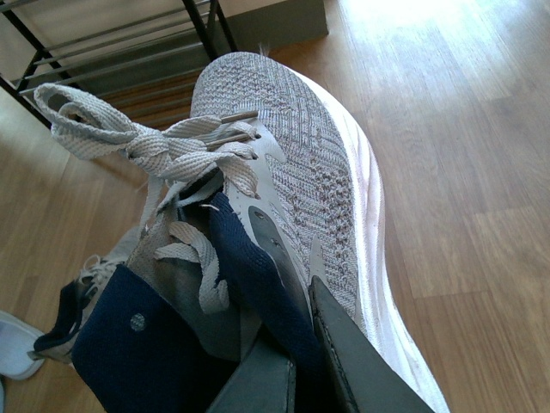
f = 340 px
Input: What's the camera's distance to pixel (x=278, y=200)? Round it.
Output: Around 0.12 m
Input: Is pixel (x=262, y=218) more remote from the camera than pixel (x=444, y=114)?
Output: No
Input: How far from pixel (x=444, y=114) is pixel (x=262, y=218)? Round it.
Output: Around 0.74 m
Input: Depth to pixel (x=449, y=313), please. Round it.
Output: Around 0.52 m
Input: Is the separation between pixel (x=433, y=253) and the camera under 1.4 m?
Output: Yes
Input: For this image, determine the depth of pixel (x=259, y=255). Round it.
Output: Around 0.07 m
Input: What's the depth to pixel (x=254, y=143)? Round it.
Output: Around 0.14 m
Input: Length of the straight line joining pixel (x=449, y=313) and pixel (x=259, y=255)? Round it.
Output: Around 0.55 m
